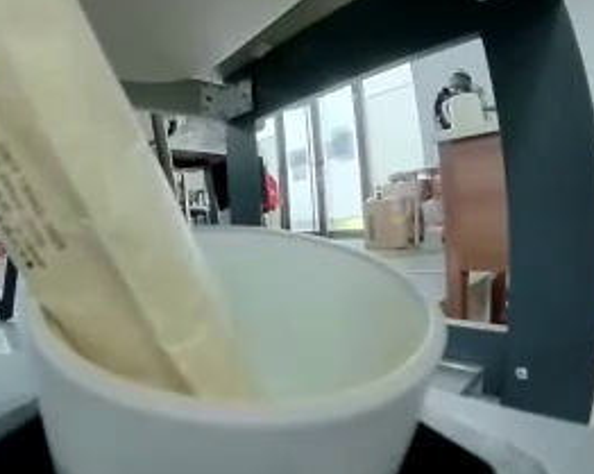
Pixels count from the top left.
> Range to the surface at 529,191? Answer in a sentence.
That's 21.6 centimetres.
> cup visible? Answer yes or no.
yes
